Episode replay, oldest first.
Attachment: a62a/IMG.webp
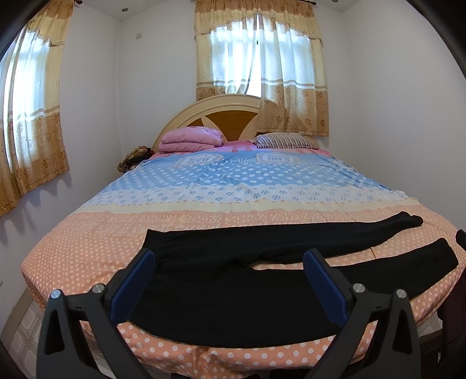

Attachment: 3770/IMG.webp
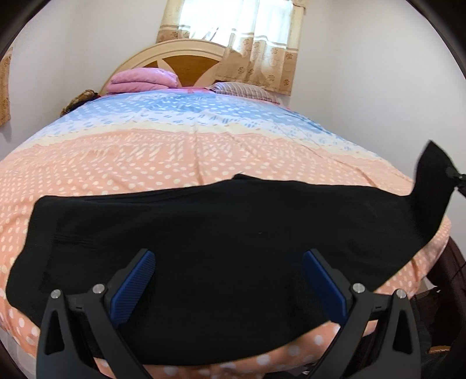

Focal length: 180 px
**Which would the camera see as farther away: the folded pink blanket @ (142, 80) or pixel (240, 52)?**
Pixel (240, 52)

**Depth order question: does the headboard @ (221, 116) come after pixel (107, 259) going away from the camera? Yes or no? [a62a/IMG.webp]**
Yes

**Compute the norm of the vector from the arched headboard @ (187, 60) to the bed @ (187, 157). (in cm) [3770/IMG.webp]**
166 centimetres

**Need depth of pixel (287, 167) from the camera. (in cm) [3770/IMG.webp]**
29 centimetres

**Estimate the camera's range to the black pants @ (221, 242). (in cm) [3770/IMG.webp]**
14 centimetres

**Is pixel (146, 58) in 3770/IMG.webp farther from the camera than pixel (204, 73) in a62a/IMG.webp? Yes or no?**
No

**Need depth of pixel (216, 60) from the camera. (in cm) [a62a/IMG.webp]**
151 centimetres

